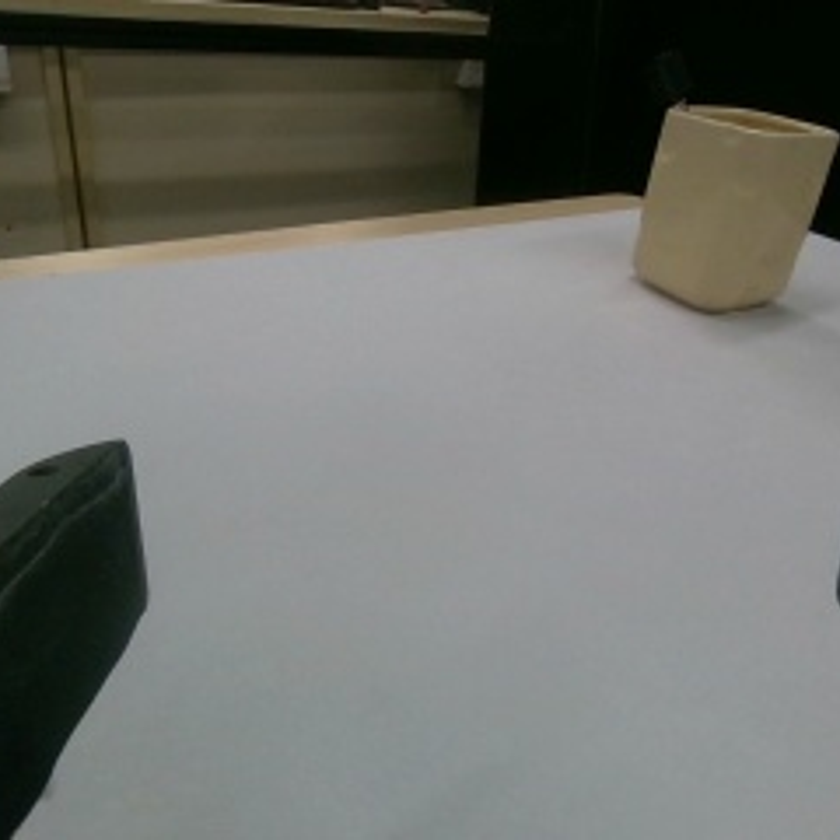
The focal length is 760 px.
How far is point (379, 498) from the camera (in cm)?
27.7
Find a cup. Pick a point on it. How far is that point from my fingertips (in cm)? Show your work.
Where the fingertips would meet: pixel (482, 471), depth: about 11.4 cm
Cup: pixel (740, 176), depth: about 42.5 cm
Forward = object depth - fingertip depth = 42.5 - 11.4 = 31.1 cm
Right of the fingertips: about 17.2 cm
Down from the fingertips: about -14.5 cm
Straight-line distance = sqrt(forward^2 + right^2 + down^2) = sqrt(31.1^2 + 17.2^2 + (-14.5)^2) = 38.4 cm
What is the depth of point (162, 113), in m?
1.447
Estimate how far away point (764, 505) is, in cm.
29.9
